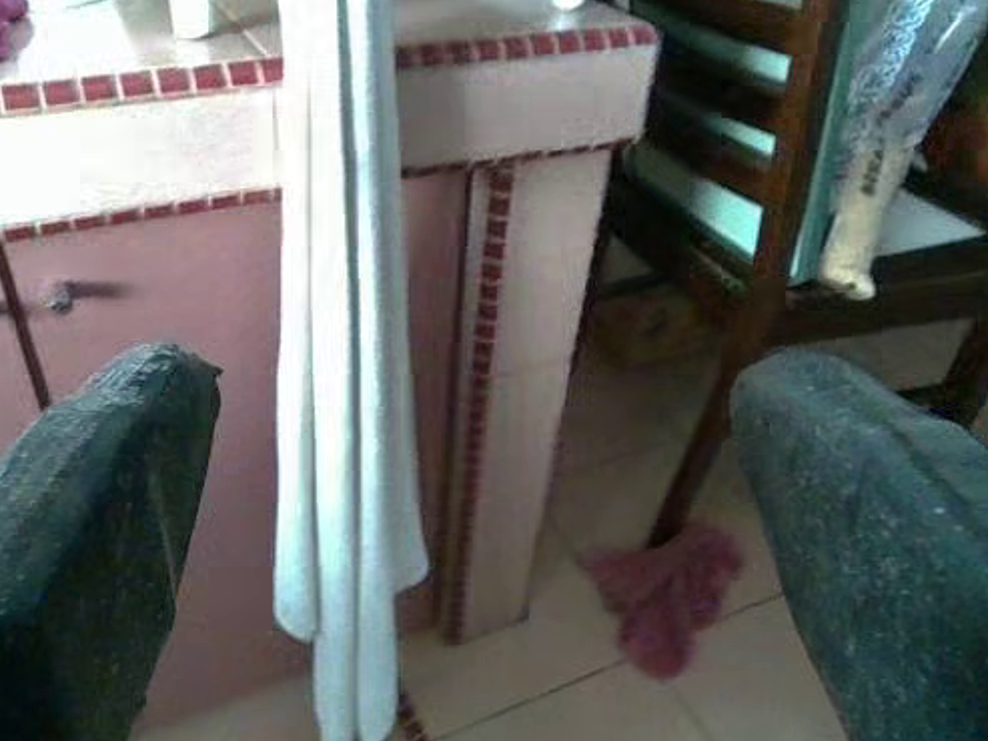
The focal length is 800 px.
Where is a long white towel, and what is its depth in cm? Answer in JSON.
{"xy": [339, 263], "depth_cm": 48.0}
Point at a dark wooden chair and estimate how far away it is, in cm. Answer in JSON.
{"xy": [782, 203], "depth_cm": 74.8}
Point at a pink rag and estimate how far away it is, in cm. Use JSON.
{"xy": [664, 595], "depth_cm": 101.9}
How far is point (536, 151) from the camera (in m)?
0.554
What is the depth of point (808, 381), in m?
0.087
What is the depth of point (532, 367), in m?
0.737
